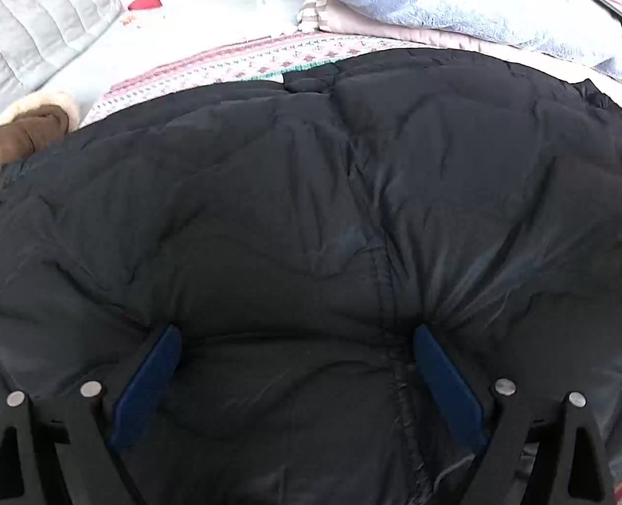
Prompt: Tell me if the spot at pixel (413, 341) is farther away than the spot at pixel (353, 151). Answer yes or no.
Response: No

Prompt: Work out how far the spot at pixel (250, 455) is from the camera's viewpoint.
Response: 88 mm

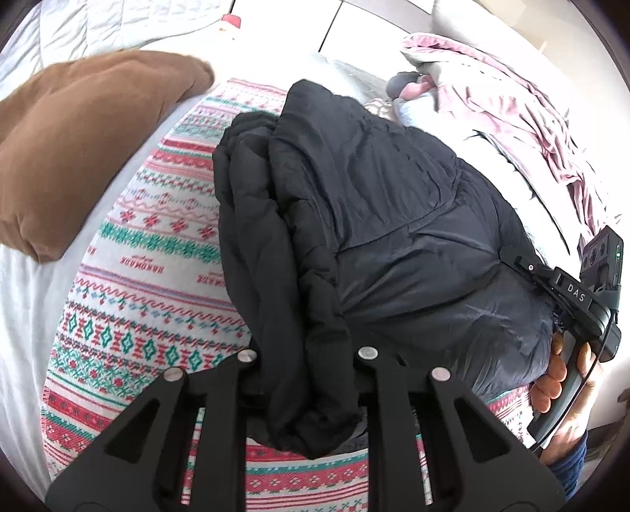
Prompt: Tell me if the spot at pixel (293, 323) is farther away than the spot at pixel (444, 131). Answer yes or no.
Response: No

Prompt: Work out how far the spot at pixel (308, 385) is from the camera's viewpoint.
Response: 76 mm

